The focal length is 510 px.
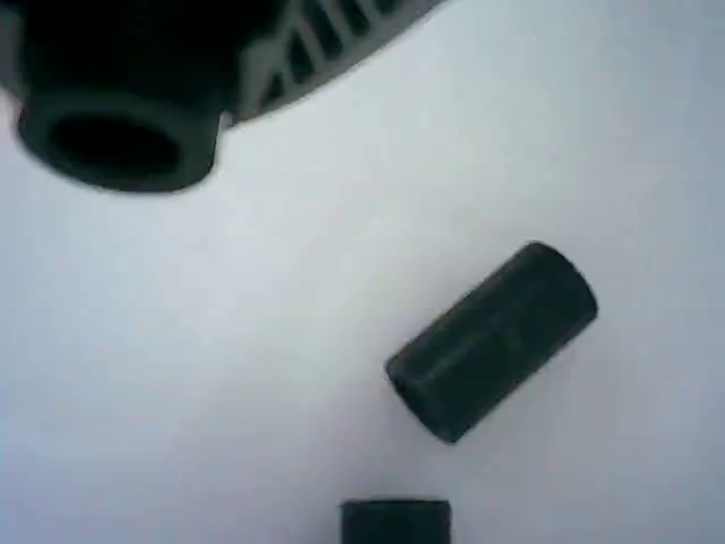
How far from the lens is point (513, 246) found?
0.223 meters

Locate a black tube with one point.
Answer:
(114, 136)
